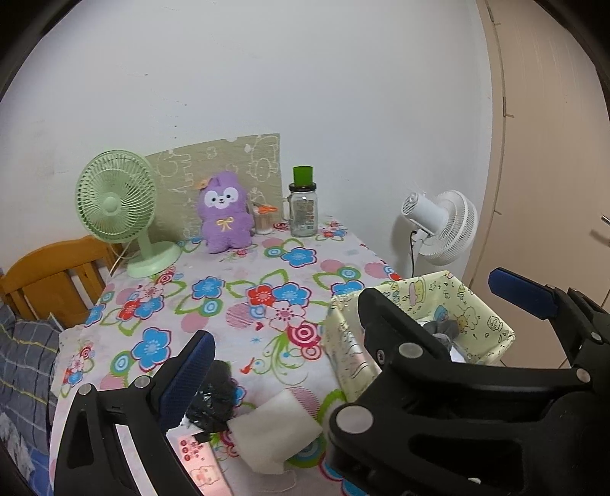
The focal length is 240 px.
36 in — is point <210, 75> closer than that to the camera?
Yes.
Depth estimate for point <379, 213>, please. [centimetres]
85 cm.
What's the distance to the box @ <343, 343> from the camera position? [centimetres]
23 cm.
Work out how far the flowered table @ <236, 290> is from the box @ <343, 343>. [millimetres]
282 mm.
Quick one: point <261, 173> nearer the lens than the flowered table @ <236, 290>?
No.
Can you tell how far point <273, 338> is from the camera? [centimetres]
34 cm.
